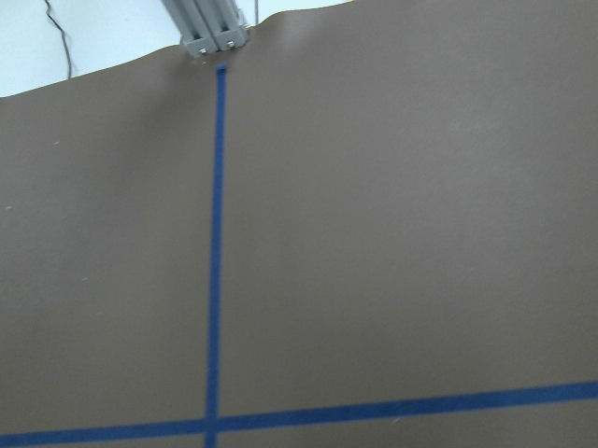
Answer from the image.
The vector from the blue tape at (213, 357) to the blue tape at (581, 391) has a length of 26.0 cm.
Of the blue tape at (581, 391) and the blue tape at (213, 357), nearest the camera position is the blue tape at (581, 391).
